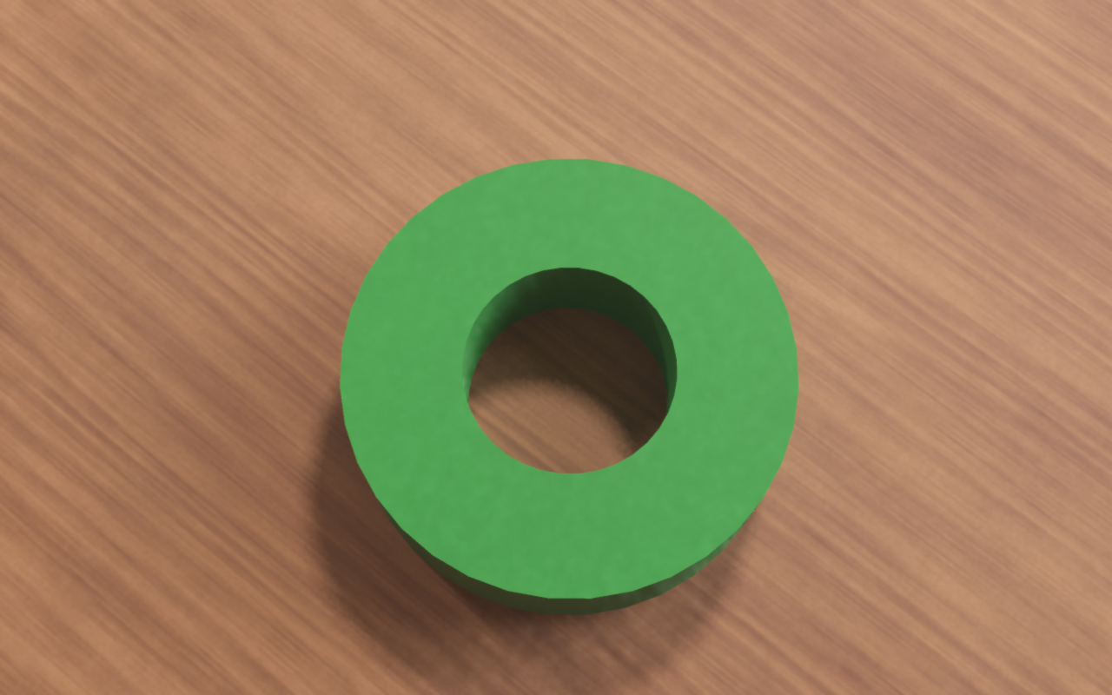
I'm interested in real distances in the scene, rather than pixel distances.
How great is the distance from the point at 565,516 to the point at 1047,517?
0.258ft

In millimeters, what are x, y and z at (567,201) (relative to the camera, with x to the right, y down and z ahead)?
(2, -22, 224)

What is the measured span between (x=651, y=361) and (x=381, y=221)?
5.1 cm

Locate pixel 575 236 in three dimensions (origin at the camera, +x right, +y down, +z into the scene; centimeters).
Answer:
(0.3, -1.7, 22.2)

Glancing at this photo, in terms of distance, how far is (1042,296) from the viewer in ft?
0.787

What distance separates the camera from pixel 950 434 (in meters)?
0.233

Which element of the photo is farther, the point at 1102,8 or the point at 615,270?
the point at 1102,8

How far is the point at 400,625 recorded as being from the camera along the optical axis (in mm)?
223

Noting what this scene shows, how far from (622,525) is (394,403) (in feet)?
0.124

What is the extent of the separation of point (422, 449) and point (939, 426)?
8.4 centimetres

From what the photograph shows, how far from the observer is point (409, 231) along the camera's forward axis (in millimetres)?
222

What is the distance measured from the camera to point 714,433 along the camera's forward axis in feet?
0.698

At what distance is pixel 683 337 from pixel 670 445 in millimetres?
17

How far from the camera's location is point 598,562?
207mm

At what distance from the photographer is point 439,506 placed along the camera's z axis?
20.9 cm

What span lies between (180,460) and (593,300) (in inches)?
2.78

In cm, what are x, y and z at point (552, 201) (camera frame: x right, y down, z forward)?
(-0.1, -2.3, 22.4)

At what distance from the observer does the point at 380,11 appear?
0.255 metres

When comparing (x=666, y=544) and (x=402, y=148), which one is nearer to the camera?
(x=666, y=544)

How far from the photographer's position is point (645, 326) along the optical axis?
0.230 metres
